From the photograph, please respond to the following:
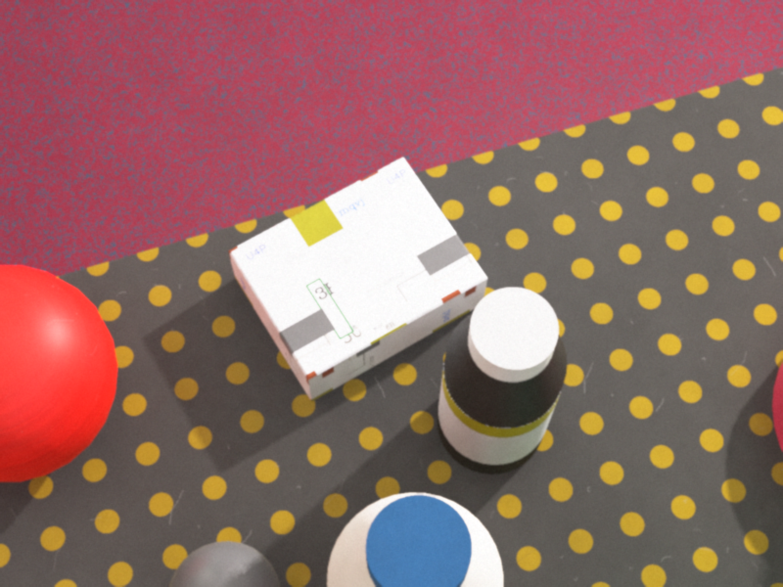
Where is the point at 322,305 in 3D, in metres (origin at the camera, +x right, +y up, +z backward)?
(-0.028, -0.005, -0.536)

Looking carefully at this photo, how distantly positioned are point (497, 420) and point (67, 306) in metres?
0.167

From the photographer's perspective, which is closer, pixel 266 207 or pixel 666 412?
pixel 666 412

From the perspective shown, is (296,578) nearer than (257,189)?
Yes

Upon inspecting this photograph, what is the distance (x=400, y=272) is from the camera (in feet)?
1.779

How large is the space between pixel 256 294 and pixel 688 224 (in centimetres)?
19.4

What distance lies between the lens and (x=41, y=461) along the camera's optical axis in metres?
0.493

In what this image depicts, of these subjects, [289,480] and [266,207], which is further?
[266,207]

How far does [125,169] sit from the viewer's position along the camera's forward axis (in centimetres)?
137.5

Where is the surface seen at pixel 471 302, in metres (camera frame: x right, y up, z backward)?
(0.034, -0.004, -0.557)

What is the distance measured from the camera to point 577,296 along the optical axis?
1.870 ft

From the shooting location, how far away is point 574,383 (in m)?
0.555

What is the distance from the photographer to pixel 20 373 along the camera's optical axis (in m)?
0.476

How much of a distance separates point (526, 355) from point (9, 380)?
18.6cm

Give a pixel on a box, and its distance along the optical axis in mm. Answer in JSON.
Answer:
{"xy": [357, 278], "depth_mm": 541}

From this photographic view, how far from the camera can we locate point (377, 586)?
37.5 centimetres

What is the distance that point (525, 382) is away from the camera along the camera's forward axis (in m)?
0.458

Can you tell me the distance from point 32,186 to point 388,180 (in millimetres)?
891
